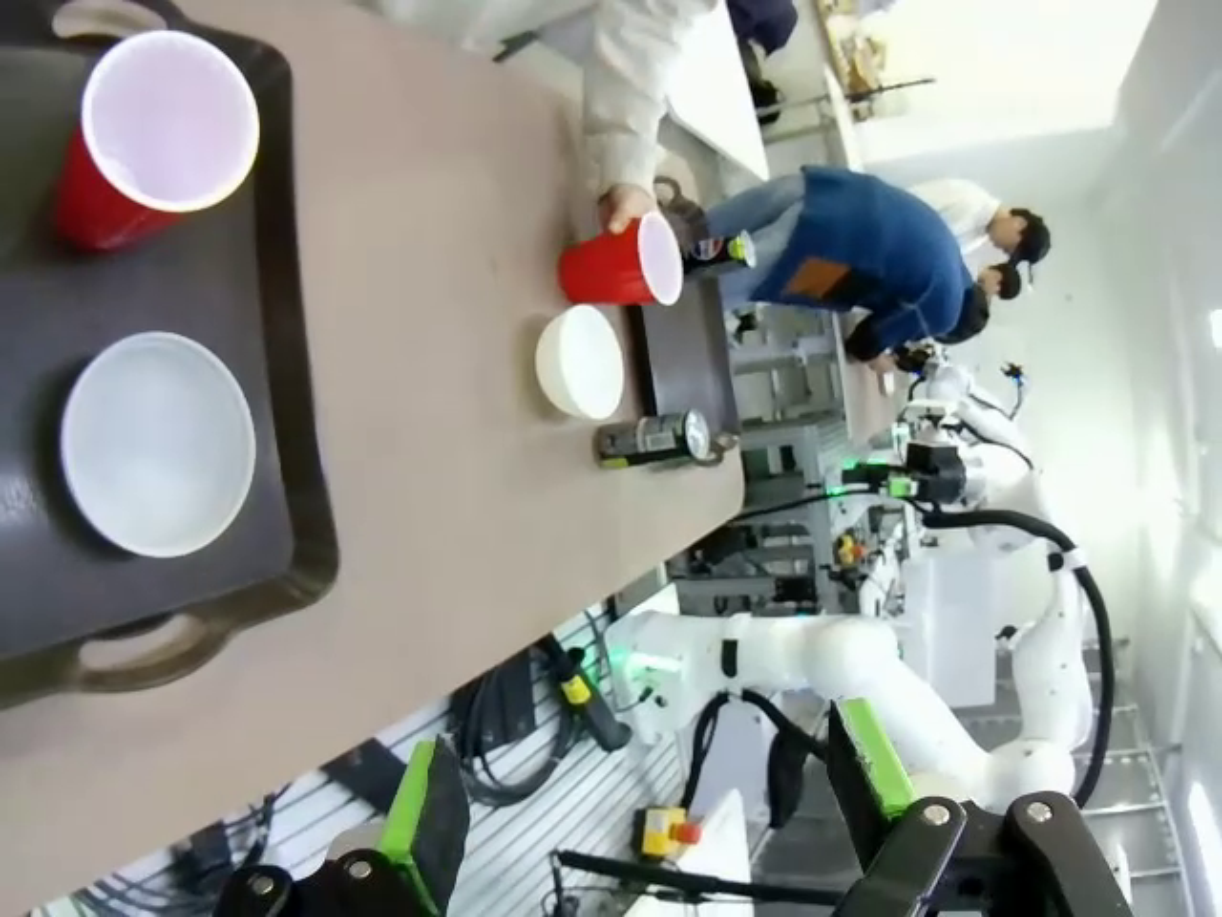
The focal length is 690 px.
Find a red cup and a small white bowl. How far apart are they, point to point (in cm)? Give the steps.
Red cup: pixel (625, 268), depth ≈ 67.3 cm
Small white bowl: pixel (579, 354), depth ≈ 65.0 cm
Difference across the image ≈ 10.2 cm
Depth difference = 67.3 − 65.0 = 2.3 cm
Total distance = √(difference across the image² + depth difference²) = √(10.2² + 2.3²) = 10.5 cm
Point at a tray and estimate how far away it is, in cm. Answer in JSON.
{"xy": [218, 277], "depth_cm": 37.9}
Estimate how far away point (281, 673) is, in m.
0.402
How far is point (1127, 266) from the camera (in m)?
3.642
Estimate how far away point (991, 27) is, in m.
3.236
